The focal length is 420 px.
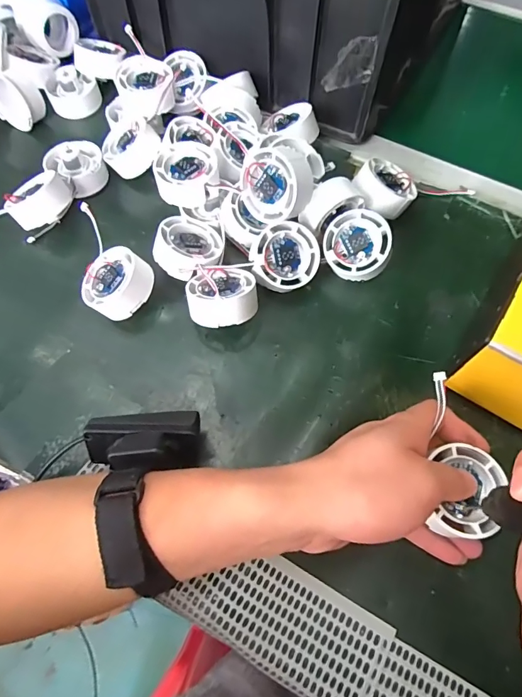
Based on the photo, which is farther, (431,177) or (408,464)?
(431,177)

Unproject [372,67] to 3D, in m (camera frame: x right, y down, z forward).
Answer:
(0.096, -0.244, 0.367)

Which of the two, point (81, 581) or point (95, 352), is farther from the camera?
point (95, 352)

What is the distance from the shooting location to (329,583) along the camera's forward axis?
26.6 cm

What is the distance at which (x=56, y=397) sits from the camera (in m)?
0.32

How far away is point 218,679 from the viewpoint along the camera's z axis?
0.44 metres

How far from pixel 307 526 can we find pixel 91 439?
0.480 feet

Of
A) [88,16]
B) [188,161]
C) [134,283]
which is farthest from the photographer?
[88,16]

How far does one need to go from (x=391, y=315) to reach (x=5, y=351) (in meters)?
0.32

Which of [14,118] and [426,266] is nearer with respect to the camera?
[426,266]

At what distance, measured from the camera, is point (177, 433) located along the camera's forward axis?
0.26 meters

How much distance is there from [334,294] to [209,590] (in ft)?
0.79

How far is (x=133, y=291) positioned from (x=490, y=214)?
1.072ft

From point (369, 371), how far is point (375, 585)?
144 millimetres

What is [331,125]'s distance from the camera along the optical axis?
43.1 centimetres

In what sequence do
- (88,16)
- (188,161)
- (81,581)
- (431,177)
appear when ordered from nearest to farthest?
(81,581), (188,161), (431,177), (88,16)

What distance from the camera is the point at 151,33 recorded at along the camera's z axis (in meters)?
0.47

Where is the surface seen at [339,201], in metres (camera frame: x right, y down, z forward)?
(0.064, -0.120, 0.345)

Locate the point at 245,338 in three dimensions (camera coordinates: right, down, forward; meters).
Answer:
(-0.013, -0.008, 0.349)

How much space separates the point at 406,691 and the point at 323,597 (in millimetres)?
63

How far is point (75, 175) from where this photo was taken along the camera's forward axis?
1.315ft

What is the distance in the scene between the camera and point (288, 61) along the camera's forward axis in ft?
1.34

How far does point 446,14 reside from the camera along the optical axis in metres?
0.53
